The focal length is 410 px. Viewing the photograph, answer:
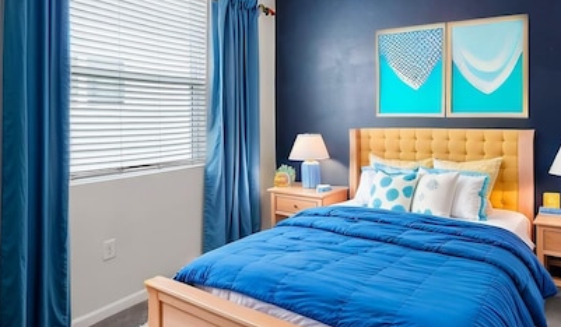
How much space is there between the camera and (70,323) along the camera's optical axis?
104 inches

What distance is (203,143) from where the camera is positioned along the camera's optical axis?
139 inches

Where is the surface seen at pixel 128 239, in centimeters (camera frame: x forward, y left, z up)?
(301, 100, -50)

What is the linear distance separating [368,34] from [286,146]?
4.56 ft

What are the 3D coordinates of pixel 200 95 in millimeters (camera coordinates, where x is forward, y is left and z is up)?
(3491, 632, 566)

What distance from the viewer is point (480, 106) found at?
2989mm

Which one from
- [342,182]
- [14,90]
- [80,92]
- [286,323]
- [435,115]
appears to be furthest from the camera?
[342,182]

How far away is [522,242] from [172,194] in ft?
8.03

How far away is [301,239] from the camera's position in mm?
2242

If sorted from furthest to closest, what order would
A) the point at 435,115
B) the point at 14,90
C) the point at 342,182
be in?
the point at 342,182, the point at 435,115, the point at 14,90

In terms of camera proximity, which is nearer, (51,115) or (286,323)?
(286,323)

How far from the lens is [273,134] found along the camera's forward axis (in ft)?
14.0

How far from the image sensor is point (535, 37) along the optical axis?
271cm

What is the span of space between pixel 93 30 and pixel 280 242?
5.92ft

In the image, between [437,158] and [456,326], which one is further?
[437,158]

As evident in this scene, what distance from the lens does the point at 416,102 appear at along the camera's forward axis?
3324mm

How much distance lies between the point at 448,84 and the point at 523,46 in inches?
24.3

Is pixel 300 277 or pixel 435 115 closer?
pixel 300 277

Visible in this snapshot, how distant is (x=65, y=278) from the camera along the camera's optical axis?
2577mm

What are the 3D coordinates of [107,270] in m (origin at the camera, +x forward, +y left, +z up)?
(2.90, 1.08, -0.68)

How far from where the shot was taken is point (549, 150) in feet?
8.96

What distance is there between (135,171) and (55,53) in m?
0.95

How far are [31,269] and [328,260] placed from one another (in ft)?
5.30
